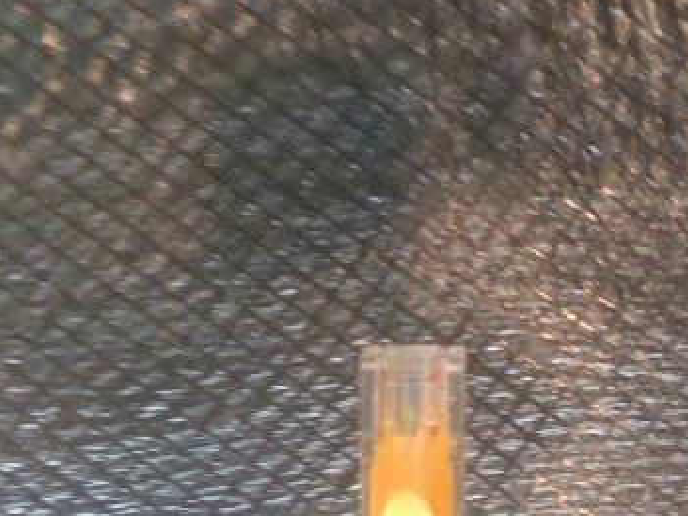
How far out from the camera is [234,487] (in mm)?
355

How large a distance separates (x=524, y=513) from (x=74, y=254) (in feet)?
0.498

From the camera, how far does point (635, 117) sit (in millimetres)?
350

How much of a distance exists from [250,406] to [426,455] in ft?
0.734

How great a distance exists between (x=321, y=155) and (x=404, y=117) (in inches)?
1.05

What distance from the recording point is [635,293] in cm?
34.9

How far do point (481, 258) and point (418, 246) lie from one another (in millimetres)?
19

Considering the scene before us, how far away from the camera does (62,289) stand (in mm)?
358

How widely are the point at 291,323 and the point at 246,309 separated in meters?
0.014

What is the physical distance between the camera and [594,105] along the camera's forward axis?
1.150ft

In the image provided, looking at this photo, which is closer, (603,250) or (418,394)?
(418,394)

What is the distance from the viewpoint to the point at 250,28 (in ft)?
1.169

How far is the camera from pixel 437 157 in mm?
353

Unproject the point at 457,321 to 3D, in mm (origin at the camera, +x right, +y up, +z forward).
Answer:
(33, -18, 352)

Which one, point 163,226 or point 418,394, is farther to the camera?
point 163,226

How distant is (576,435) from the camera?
34.8cm

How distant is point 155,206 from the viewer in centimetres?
35.7

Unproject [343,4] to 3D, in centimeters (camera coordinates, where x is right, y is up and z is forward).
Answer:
(0.0, 7.3, 35.5)

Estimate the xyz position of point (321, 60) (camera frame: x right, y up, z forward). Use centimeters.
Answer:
(-0.6, 5.7, 35.5)

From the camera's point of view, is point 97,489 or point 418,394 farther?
point 97,489
